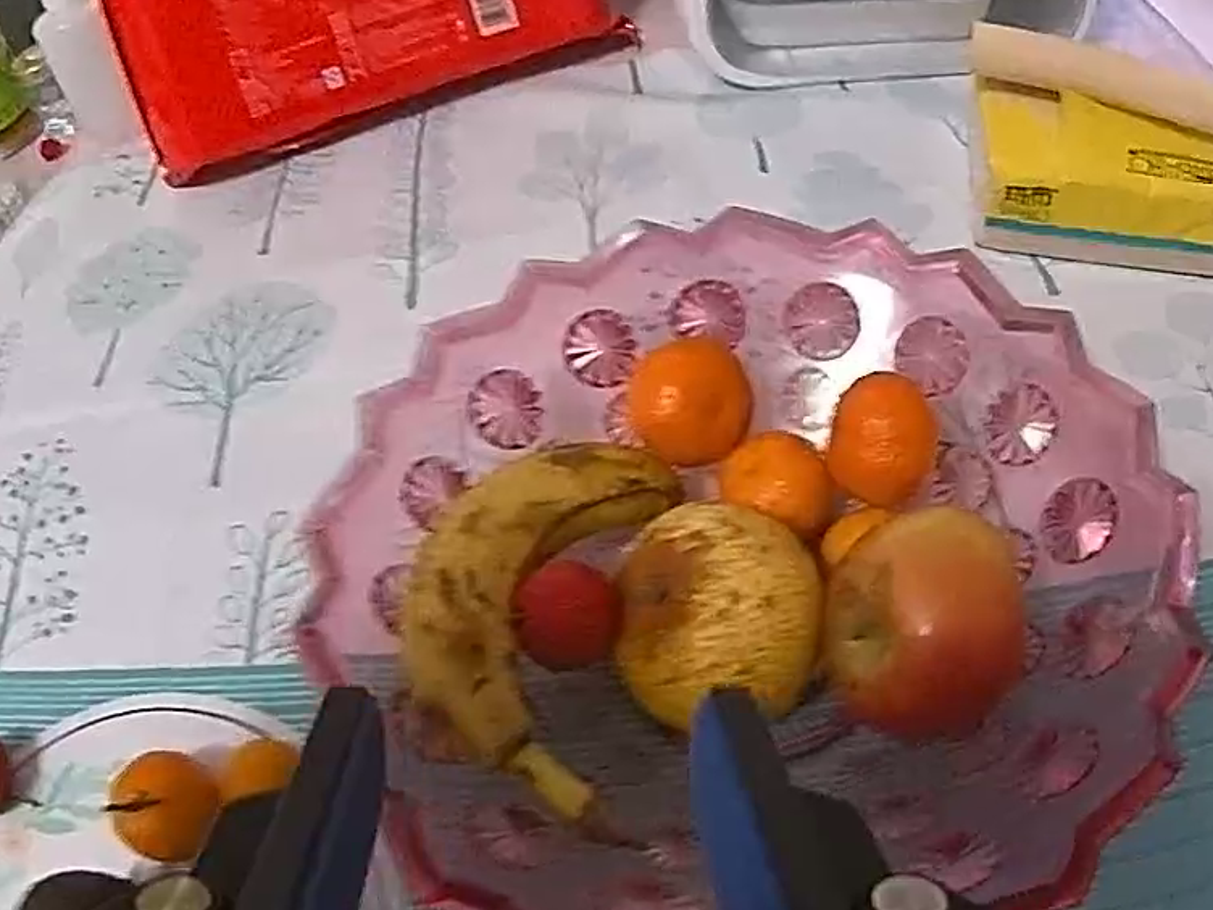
Suppose the image is cut down the middle and the two halves trade places. Would the yellow tissue pack @ (1083,178) then sit in the left-hand half?
Yes
Told to pick the object farther right in the photo, which should the robot choose: the red apple @ (921,638) or the banana @ (554,499)?
The red apple
Set down on a tray, which would leave less free space on it, the yellow tissue pack @ (1083,178) or the strawberry @ (563,609)?
The yellow tissue pack
Would moving the strawberry @ (563,609) leftward in the camera view bring it horizontally closer to the red apple @ (921,638)?
No
Imagine showing someone this image flipped left-to-right; which object would they see farther left, the banana @ (554,499) or the yellow tissue pack @ (1083,178)?
The yellow tissue pack
